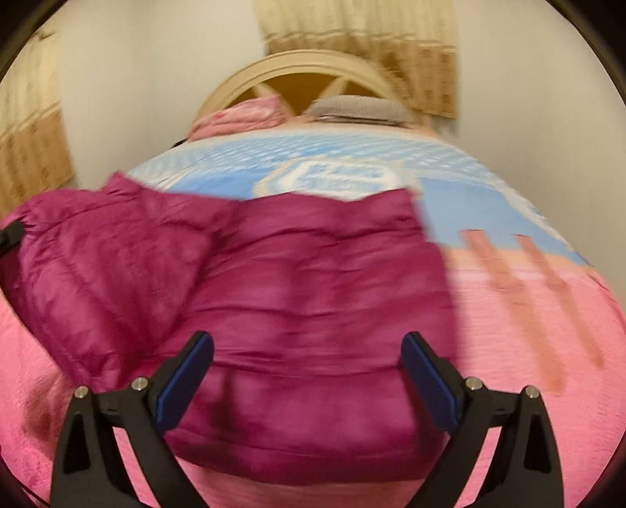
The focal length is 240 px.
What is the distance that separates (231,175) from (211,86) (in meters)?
1.594

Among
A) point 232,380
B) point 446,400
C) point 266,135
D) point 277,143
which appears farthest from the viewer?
point 266,135

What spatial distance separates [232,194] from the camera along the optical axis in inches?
17.29

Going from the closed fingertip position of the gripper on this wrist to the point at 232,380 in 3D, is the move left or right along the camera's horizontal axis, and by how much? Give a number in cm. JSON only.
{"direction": "left", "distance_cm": 4.3}

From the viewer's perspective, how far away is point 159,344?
14.4cm

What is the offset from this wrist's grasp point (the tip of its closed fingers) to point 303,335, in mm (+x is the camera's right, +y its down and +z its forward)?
(-3, 7, 18)

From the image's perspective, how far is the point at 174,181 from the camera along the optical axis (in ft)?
1.864

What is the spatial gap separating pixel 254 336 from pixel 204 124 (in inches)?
59.24

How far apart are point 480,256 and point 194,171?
0.712 meters

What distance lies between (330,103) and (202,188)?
1109 millimetres

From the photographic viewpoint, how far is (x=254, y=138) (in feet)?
3.063

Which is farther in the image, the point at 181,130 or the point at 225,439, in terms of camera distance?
the point at 181,130

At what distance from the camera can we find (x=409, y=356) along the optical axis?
0.319 ft

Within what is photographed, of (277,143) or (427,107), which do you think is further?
(427,107)

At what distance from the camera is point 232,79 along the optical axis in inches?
52.60

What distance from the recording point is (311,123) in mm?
1224

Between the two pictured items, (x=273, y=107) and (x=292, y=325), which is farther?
(x=273, y=107)

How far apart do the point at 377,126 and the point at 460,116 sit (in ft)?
2.751

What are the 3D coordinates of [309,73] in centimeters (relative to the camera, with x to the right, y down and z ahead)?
(2.8, -133.4, 126.0)

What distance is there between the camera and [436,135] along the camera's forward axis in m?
1.041

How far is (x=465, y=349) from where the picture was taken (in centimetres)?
16.5

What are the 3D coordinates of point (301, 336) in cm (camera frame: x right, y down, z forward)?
(-0.3, 4.4, 14.6)

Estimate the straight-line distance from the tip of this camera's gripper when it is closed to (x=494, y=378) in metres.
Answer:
0.167

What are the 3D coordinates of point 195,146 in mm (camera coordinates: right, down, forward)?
(-552, -604, 1008)

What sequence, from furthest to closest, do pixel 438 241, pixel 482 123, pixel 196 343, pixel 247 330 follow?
pixel 482 123
pixel 438 241
pixel 247 330
pixel 196 343

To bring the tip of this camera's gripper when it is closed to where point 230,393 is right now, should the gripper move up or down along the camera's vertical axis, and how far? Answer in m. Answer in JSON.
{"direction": "down", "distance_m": 0.035}

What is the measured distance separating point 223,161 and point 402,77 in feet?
4.679
